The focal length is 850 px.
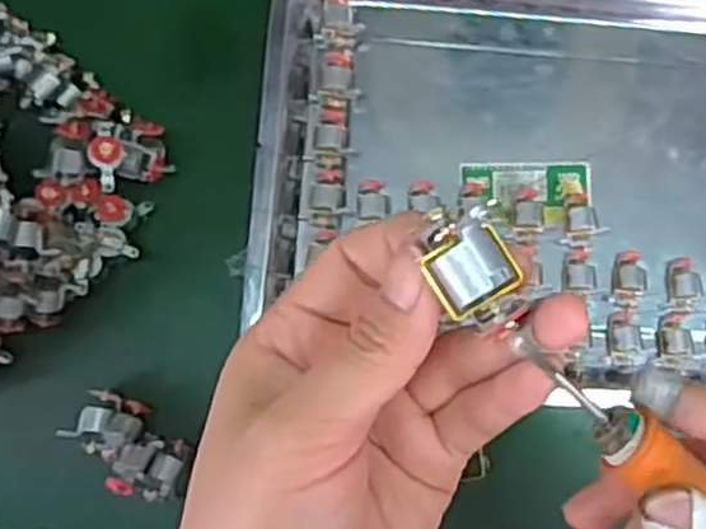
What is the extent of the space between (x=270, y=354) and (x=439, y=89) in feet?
1.070

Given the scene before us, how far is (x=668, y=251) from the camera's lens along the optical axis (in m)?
0.496

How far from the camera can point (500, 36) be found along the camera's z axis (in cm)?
52.9

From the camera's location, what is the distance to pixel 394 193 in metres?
0.524

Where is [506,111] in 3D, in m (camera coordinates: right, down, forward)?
(0.097, -0.095, 0.521)

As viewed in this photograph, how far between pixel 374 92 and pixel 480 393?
34.5cm

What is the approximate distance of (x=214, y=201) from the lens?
0.548 metres

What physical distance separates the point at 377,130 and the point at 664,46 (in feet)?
0.611

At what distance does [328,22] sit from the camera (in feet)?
1.733

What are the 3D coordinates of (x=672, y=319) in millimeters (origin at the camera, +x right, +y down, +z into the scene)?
(190, 33, 478)

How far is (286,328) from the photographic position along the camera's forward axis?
0.234m

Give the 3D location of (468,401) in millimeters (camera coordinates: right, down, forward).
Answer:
(31, 36, 222)

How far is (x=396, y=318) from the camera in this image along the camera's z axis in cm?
20.9

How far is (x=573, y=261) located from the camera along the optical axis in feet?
1.600

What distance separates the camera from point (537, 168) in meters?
0.515
